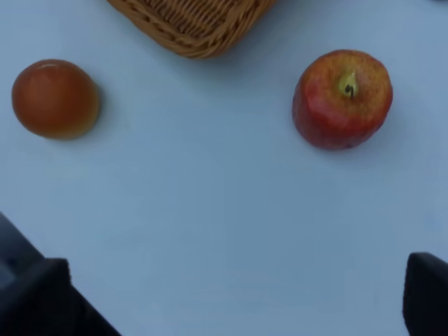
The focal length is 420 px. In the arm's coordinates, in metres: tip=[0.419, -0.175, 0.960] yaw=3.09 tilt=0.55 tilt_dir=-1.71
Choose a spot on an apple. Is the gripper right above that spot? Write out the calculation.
Apple: at (343, 98)
Going straight down, the gripper lands at: (212, 252)
Gap right in the picture ≈ 0.093 m
Gap up in the picture ≈ 0.113 m
Picture right, in the arm's axes = (cos(yaw), sin(yaw)) = (cos(3.09), sin(3.09)) = (-0.999, 0.052)
Picture up, in the arm's axes = (-sin(yaw), cos(yaw)) = (-0.052, -0.999)
Move = gap right · picture right + gap up · picture up = 0.093 · (-0.999, 0.052) + 0.113 · (-0.052, -0.999) = (-0.099, -0.108) m
Goal = tip + move = (0.419, -0.175) + (-0.099, -0.108) = (0.320, -0.283) m
Length of the move = √((-0.099)² + (-0.108)²) = 0.147 m
Lined up (within 0.02 m)? 0.147 ≥ 0.02, so no
